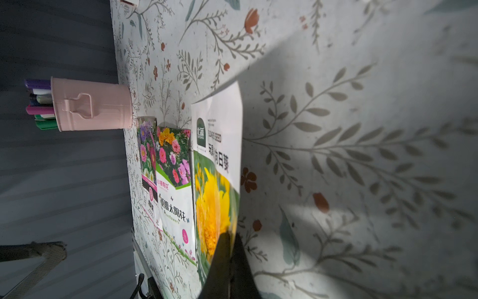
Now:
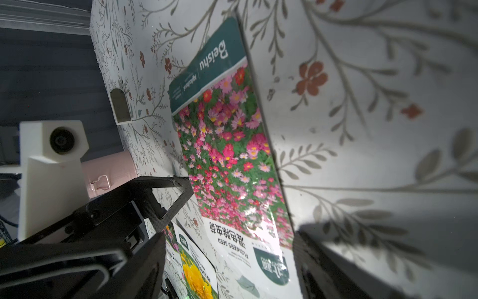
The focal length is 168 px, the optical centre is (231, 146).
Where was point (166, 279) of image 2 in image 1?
[150, 276]
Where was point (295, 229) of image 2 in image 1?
moved
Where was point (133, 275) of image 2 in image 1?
on the gripper
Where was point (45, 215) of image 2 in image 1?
out of view
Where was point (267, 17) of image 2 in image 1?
out of view
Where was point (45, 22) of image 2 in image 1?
out of view
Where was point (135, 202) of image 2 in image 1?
out of view
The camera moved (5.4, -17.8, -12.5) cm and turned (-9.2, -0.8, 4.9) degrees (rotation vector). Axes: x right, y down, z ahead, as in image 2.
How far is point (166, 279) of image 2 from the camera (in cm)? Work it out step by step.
Same point in image 1: (150, 276)
Lens distortion: small, but non-square pixels can throw off triangulation
Depth by eye ~ 53.8 cm
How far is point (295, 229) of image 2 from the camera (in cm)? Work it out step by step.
Same point in image 1: it moved, so can't triangulate
Depth by eye ~ 9.4 cm
